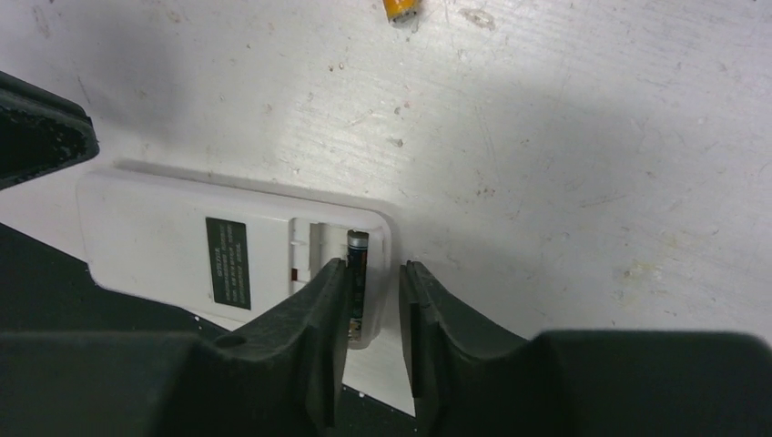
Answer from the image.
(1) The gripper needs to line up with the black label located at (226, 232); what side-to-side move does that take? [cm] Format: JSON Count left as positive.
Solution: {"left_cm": 5.5}
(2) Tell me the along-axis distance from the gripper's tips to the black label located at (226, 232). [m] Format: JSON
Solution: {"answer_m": 0.008}
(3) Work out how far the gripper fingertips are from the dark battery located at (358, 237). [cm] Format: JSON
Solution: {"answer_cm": 1.8}
